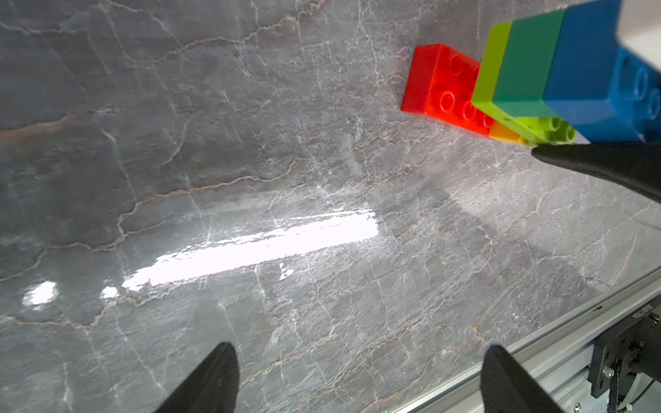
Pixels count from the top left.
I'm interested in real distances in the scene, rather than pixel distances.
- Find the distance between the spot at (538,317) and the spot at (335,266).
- approx 0.220 metres
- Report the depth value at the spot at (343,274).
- It's about 0.180 metres away.
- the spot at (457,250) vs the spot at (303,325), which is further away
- The spot at (457,250), it's more distant.
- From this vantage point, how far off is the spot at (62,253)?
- It's 0.123 metres away.
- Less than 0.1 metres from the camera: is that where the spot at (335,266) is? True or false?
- false
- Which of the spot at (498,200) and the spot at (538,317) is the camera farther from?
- The spot at (538,317), I'd say.
